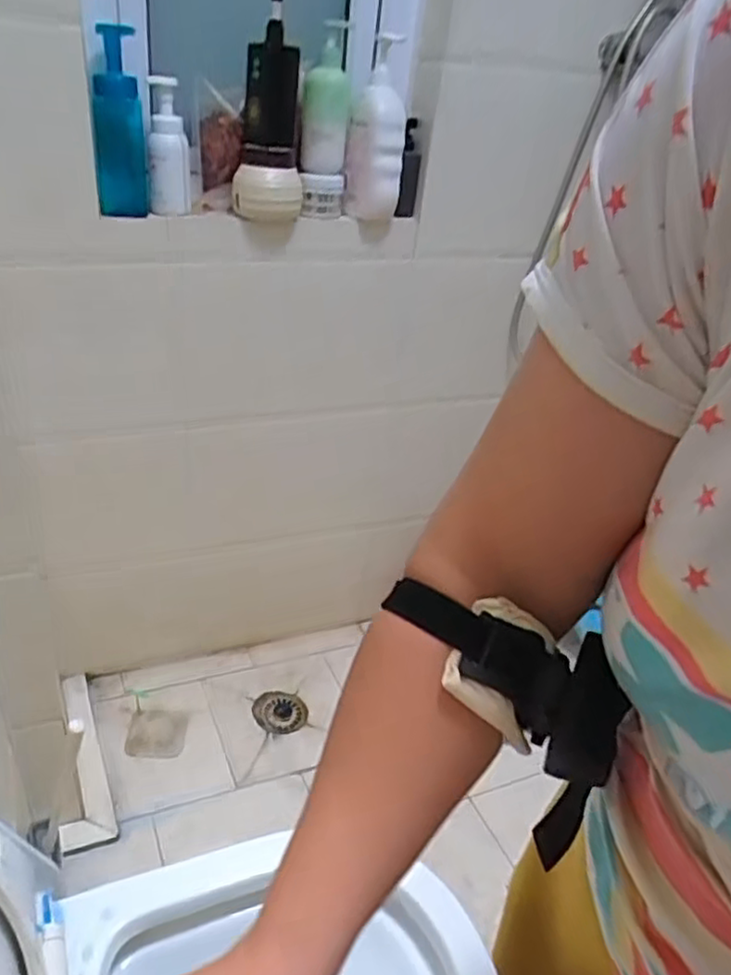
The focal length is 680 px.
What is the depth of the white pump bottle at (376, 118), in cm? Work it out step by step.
Edges: (386, 33), (367, 224)
Actual size: about 32.7 cm
Size in the image = sqrt((386 - 367)^2 + (224 - 33)^2) = 192 px
Depth = focal length * actual size / size in the image = 680 * 32.7 / 192 = 115.8 cm
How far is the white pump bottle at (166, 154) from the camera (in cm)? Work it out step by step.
Edges: (165, 76), (172, 216)
Actual size: about 22.4 cm
Size in the image = sqrt((172 - 165)^2 + (216 - 76)^2) = 140 px
Depth = focal length * actual size / size in the image = 680 * 22.4 / 140 = 108.8 cm
